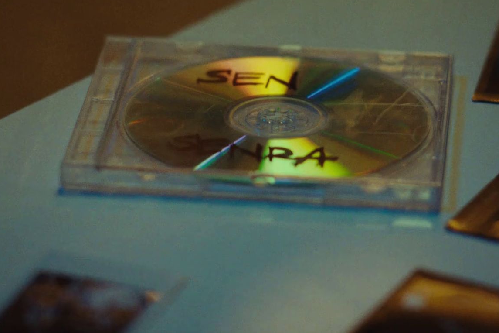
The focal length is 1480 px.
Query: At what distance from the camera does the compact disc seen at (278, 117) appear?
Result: 0.582 metres or so.
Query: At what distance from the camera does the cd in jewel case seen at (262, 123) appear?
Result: 0.577 metres or so.
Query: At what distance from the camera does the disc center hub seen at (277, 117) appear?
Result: 0.581 metres or so.
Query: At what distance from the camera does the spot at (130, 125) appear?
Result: 0.564 metres or so.
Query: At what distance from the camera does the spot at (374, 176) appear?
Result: 0.531 metres or so.
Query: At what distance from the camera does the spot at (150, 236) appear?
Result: 0.516 metres or so.
